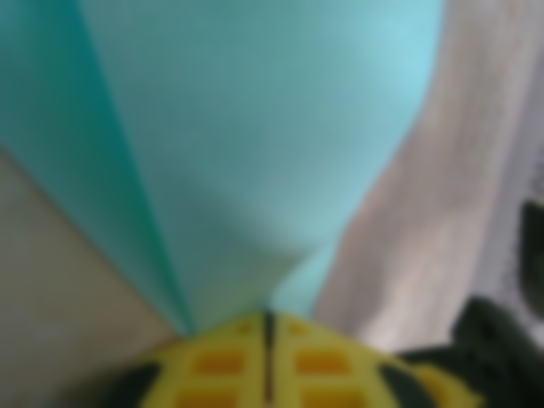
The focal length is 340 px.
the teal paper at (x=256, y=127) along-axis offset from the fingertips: 1 cm
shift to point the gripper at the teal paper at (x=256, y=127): Left 0 cm, up 5 cm
